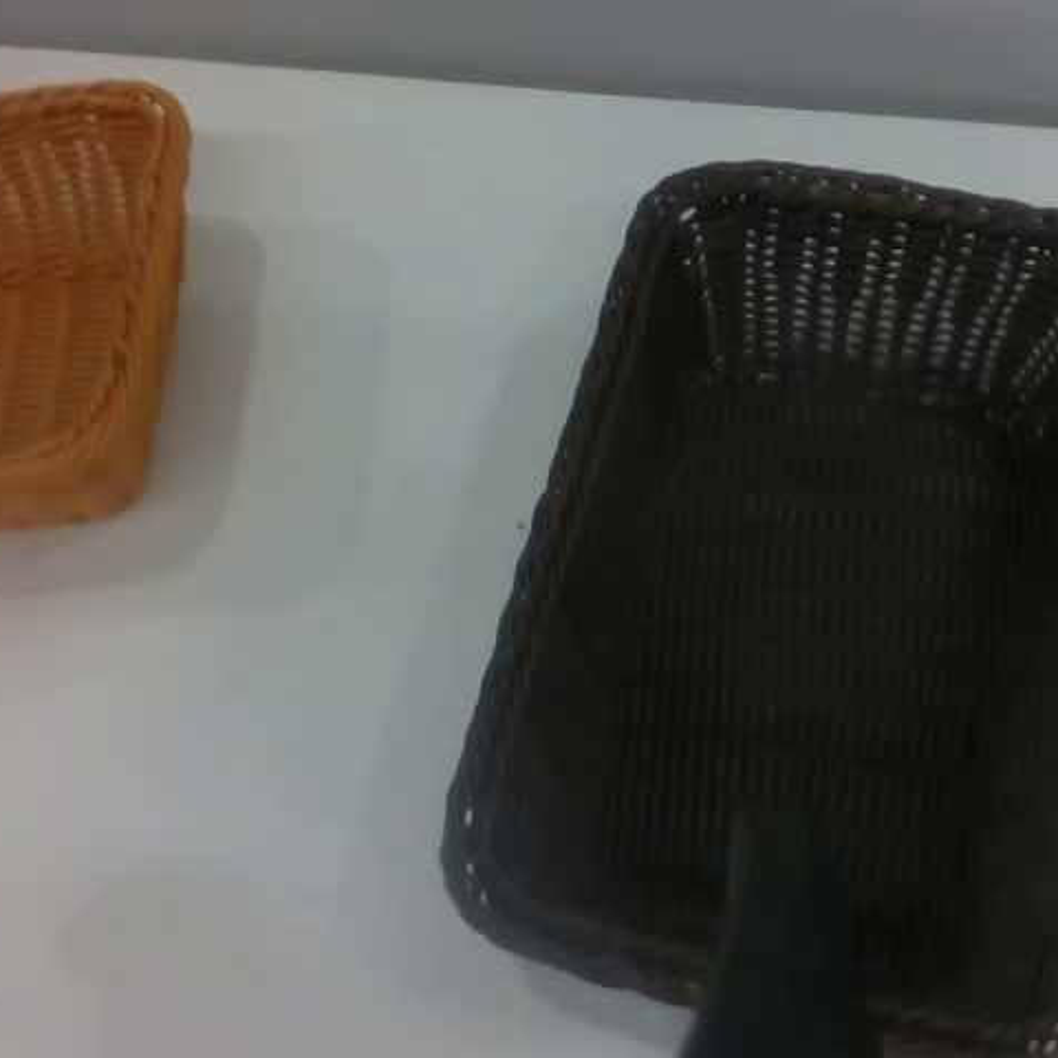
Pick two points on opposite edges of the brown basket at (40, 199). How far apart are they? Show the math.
Actual span ≈ 19.2 cm
Edges: (42, 89), (42, 523)
Span in the image = 523 - 89 = 434 px
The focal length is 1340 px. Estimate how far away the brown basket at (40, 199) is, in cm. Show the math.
Distance = focal length × actual span / span in the image = 1340 × 19.2 / 434 = 59.3 cm
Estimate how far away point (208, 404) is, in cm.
60.7
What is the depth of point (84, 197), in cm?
61.1
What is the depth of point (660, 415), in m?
0.528
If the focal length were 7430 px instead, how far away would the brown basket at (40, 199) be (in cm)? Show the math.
Distance = focal length × actual span / span in the image = 7430 × 19.2 / 434 = 328.7 cm
